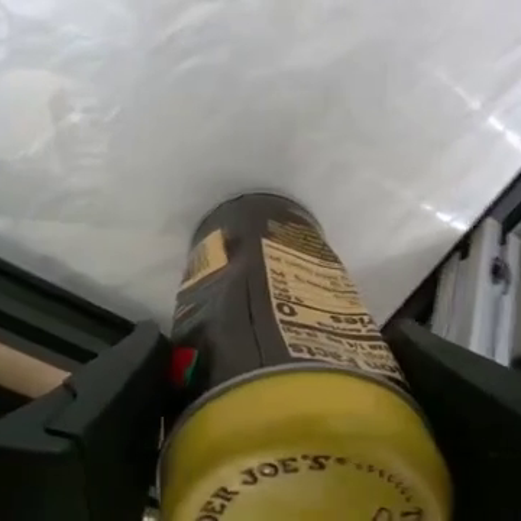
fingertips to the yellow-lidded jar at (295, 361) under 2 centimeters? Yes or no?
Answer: no
